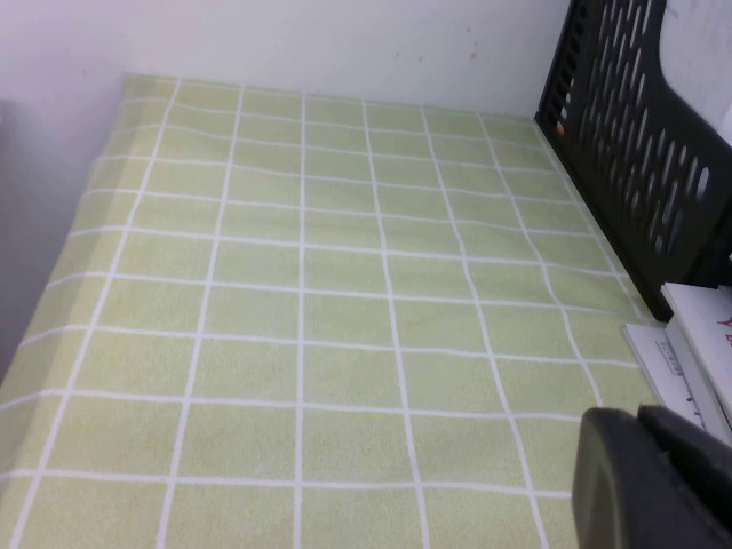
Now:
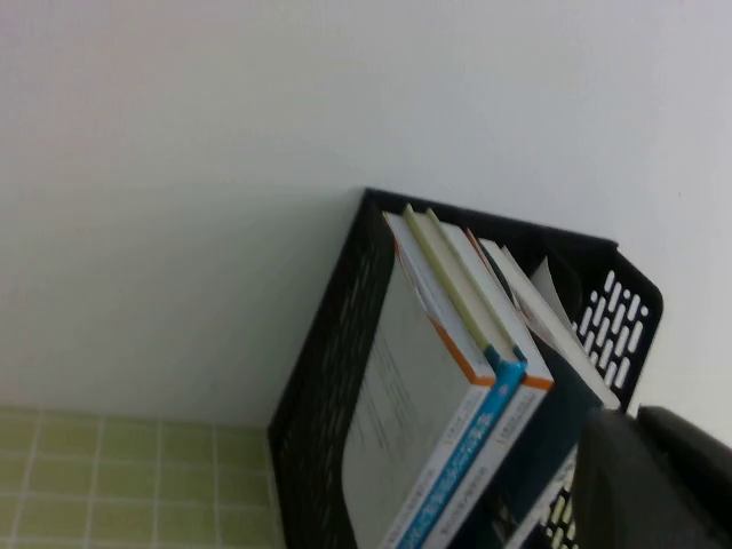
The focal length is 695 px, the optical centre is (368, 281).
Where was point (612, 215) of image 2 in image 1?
out of view
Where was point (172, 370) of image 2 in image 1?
[433, 33]
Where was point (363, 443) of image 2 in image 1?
[696, 6]
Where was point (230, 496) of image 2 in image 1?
[510, 162]
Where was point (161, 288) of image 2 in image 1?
out of view
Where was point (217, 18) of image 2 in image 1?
out of view
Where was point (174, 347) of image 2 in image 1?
out of view
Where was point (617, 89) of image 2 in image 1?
out of view
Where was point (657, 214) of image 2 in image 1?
out of view
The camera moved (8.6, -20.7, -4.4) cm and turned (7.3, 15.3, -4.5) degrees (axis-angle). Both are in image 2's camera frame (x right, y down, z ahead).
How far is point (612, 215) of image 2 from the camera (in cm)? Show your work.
In image 1: out of view, so can't triangulate
Depth by eye ≈ 64.2 cm
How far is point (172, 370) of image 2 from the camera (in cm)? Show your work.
In image 1: (433, 33)
Lens distortion: small
Without the rotation = (433, 33) rotated by (-7.3, -15.3, 4.5) degrees = (262, 126)
Parallax in y = 126 - 370 = -244 px
Pixels from centre = 126 - 281 = -155 px
Depth = (focal length * move down - pixels from centre * move ahead) / parallax = (695 * (-20.7) - (-155) * (-4.4)) / (-244) = (-14386.5 - 682) / (-244) = -15068.5 / (-244) = 61.8 cm
